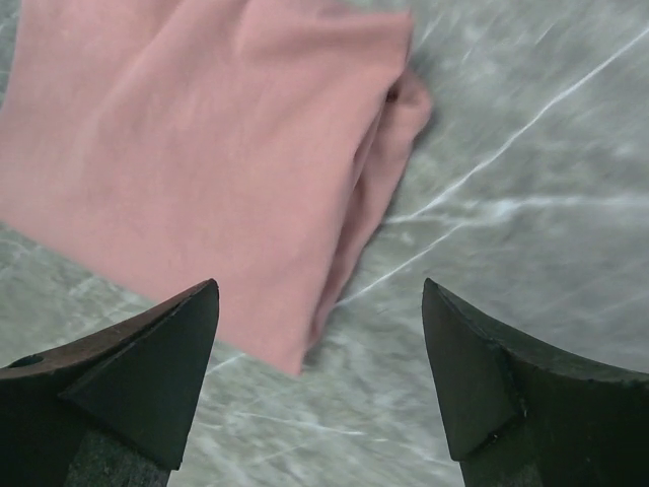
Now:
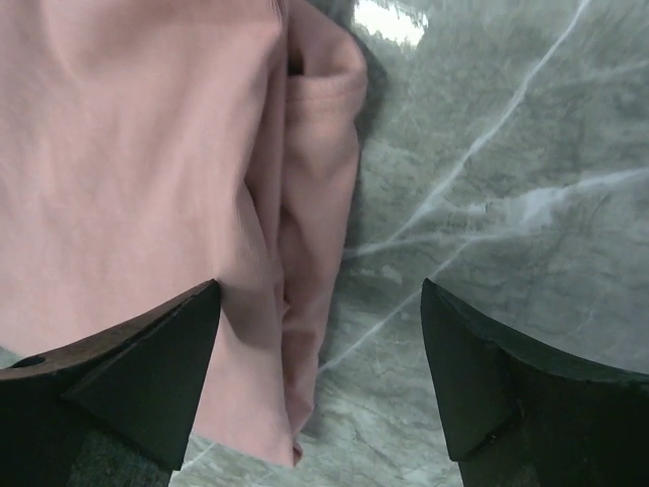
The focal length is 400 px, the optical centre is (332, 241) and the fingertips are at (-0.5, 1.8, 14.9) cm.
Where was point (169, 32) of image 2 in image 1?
[327, 54]
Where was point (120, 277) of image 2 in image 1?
[216, 200]
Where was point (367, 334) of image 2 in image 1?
[378, 280]
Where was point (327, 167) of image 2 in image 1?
[391, 159]
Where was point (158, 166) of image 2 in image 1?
[278, 131]
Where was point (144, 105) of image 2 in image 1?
[285, 91]
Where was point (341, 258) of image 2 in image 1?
[379, 220]
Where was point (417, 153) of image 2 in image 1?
[442, 165]
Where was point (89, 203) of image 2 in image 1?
[211, 143]
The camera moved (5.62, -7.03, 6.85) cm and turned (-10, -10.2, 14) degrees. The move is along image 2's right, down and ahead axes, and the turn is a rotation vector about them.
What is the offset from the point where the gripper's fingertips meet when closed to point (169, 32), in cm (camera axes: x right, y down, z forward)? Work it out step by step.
Match in image 1: (327, 54)
Lens distortion: small
With the camera's turn undone = (327, 54) rotated by (10, 10.2, -14) degrees = (342, -41)
Disparity in x = 342 − 169 = 173 px
Pixels from centre = 342 − 332 = 10 px
Depth = (focal length × move right − pixels from centre × move ahead) ÷ disparity = (400 × 5.62 − 10 × 6.85) ÷ 173 = (2248 − 68.5) ÷ 173 = 2179.5 ÷ 173 = 12.6 cm
Right of the camera = (x − centre x) × depth ÷ focal length = (169 − 332) × 12.6 ÷ 400 = -5.1 cm
Down from the camera = (y − centre y) × depth ÷ focal length = (32 − 241) × 12.6 ÷ 400 = -6.6 cm
From the fingertips = (right, down, depth) − fingertips = (-5.1, -6.6, 12.6) − (-0.5, 1.8, 14.9) = (-4.6, -8.4, -2.3) cm
Between the fingers? no
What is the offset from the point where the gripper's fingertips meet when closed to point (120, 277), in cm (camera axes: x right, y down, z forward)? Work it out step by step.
Match in image 1: (216, 200)
Lens distortion: small
With the camera's turn undone = (216, 200) rotated by (10, 10.2, -14) degrees = (273, 152)
Disparity in x = 273 − 120 = 153 px
Pixels from centre = 273 − 332 = -59 px
Depth = (focal length × move right − pixels from centre × move ahead) ÷ disparity = (400 × 5.62 − (-59) × 6.85) ÷ 153 = (2248 − (-404.15)) ÷ 153 = 2652.15 ÷ 153 = 17.3 cm
Right of the camera = (x − centre x) × depth ÷ focal length = (120 − 332) × 17.3 ÷ 400 = -9.2 cm
Down from the camera = (y − centre y) × depth ÷ focal length = (277 − 241) × 17.3 ÷ 400 = 1.6 cm
From the fingertips = (right, down, depth) − fingertips = (-9.2, 1.6, 17.3) − (-0.5, 1.8, 14.9) = (-8.7, -0.2, 2.4) cm
Between the fingers? no
